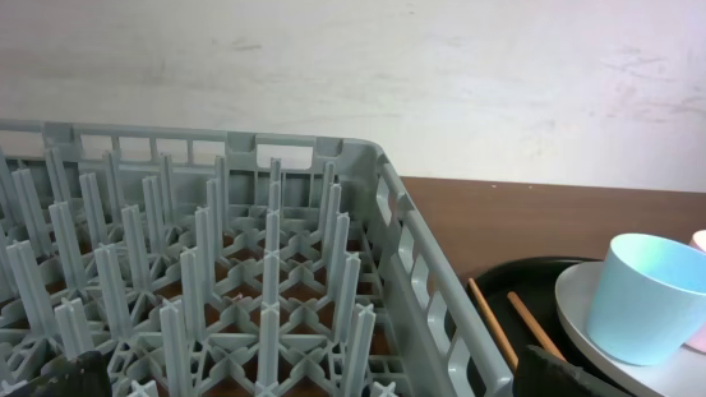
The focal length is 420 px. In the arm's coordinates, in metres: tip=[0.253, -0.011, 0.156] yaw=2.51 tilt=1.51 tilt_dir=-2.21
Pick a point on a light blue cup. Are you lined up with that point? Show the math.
Light blue cup: at (659, 294)
Going straight down, the gripper lands: below the picture
Error right in the picture ≈ 0.248 m
Error up in the picture ≈ 0.158 m
Picture right, in the arm's axes = (cos(yaw), sin(yaw)) = (cos(2.51), sin(2.51)) = (-0.807, 0.590)
Picture up, in the arm's axes = (-sin(yaw), cos(yaw)) = (-0.590, -0.807)
Move = error right * picture right + error up * picture up = 0.248 * (-0.807, 0.590) + 0.158 * (-0.590, -0.807) = (-0.293, 0.019) m
Goal = tip + move = (0.253, -0.011) + (-0.293, 0.019) = (-0.040, 0.008) m
Distance to move = sqrt((-0.293)^2 + 0.019^2) = 0.294 m
Lined up (within 0.02 m)? 0.294 >= 0.02, so no
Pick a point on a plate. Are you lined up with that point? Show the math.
Plate: at (678, 384)
Going straight down, the gripper lands: below the picture
Error right in the picture ≈ 0.293 m
Error up in the picture ≈ 0.146 m
Picture right, in the arm's axes = (cos(yaw), sin(yaw)) = (cos(2.51), sin(2.51)) = (-0.807, 0.590)
Picture up, in the arm's axes = (-sin(yaw), cos(yaw)) = (-0.590, -0.807)
Move = error right * picture right + error up * picture up = 0.293 * (-0.807, 0.590) + 0.146 * (-0.590, -0.807) = (-0.323, 0.055) m
Goal = tip + move = (0.253, -0.011) + (-0.323, 0.055) = (-0.070, 0.044) m
Distance to move = sqrt((-0.323)^2 + 0.055^2) = 0.328 m
Lined up (within 0.02 m)? 0.328 >= 0.02, so no
